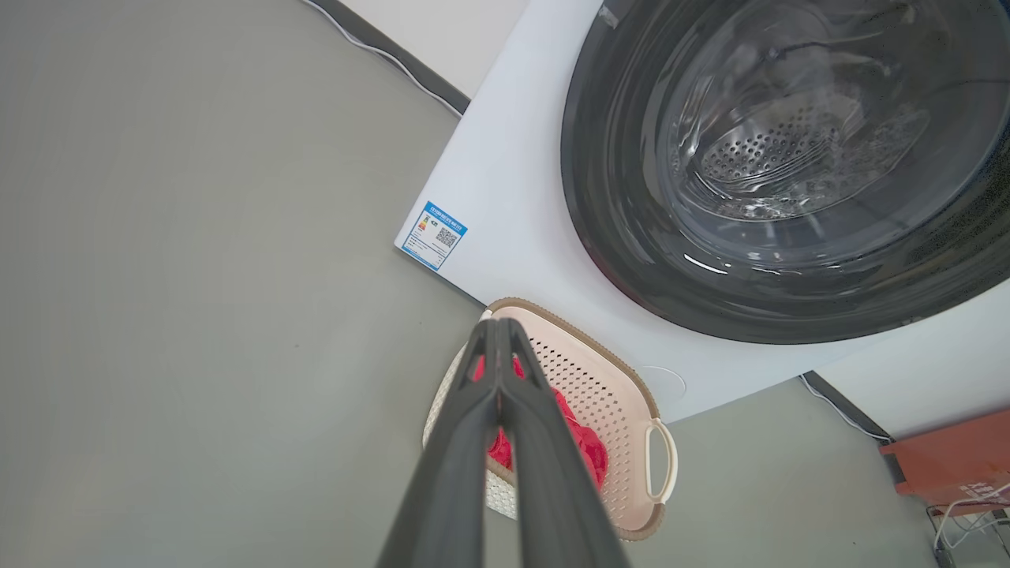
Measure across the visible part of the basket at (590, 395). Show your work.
Physical size: about 29.9 cm
Opposite edges: (532, 303), (664, 511)
Size in the image = sqrt((664 - 532)^2 + (511 - 303)^2) = 246 px
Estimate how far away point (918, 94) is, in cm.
34.8
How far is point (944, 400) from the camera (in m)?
1.119
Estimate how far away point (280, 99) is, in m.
0.678
